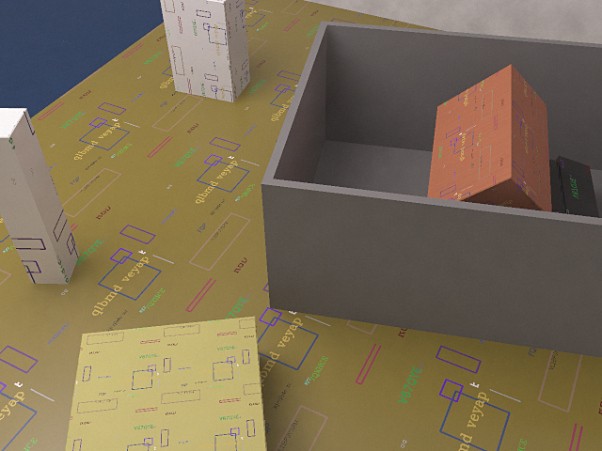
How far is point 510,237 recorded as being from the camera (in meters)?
0.544

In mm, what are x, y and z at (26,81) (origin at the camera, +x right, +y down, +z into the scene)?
(-907, -477, 2149)

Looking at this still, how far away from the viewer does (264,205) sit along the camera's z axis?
0.573 metres

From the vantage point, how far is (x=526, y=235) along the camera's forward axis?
539 mm

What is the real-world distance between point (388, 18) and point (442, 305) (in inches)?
26.39

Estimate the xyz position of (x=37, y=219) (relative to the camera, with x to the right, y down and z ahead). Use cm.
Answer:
(-25.7, -0.6, 63.3)

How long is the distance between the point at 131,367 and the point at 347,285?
0.213m

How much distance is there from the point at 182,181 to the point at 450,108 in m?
0.342

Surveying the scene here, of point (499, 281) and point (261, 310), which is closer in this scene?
point (499, 281)

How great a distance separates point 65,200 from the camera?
0.799m

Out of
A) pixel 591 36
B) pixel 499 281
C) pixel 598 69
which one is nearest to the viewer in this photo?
pixel 499 281

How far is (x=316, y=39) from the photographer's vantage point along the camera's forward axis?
0.734 m

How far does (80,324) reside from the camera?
0.663 metres

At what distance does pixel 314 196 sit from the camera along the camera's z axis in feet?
1.821

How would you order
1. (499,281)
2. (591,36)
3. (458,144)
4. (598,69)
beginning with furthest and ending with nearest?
(591,36) → (598,69) → (458,144) → (499,281)

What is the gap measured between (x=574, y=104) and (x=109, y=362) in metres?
0.592

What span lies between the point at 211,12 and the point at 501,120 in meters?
0.433

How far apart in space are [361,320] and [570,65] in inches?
14.87

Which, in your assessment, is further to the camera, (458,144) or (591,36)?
(591,36)

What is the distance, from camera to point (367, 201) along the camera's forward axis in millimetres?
547

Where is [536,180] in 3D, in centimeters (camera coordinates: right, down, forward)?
(21.5, -4.1, 59.3)

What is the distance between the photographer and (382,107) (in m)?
0.823
